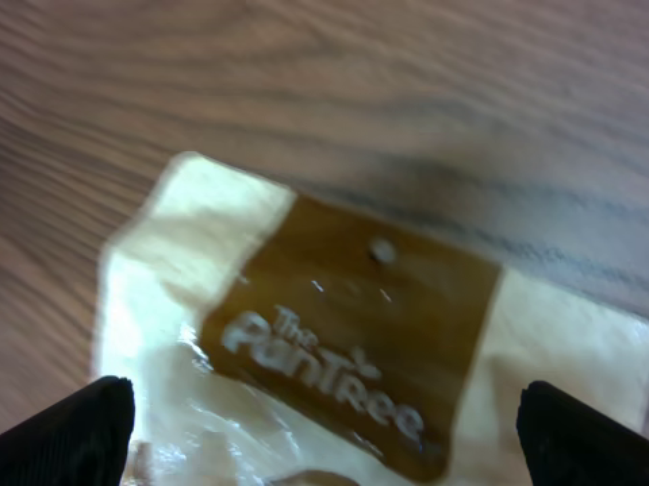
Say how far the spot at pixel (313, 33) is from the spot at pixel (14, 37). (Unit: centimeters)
13.3 centimeters
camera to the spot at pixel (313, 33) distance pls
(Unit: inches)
5.8 inches
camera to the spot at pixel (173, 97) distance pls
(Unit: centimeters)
16.2 centimeters
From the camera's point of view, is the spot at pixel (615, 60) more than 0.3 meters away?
no
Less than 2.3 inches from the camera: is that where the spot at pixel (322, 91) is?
no
